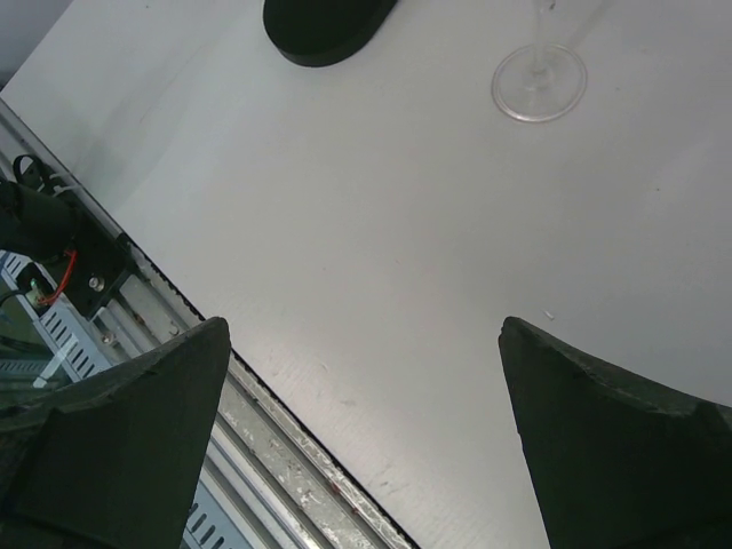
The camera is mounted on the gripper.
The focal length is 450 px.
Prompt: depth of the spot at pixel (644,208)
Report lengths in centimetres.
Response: Roughly 30.4 centimetres

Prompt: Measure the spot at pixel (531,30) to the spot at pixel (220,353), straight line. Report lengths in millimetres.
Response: Roughly 360 millimetres

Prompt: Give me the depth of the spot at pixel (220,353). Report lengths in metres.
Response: Roughly 0.138 metres

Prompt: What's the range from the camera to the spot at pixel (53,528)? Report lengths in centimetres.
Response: Roughly 6.8 centimetres

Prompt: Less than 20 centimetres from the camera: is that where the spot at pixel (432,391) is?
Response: Nope

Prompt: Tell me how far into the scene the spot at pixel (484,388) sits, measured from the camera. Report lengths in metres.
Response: Roughly 0.308 metres

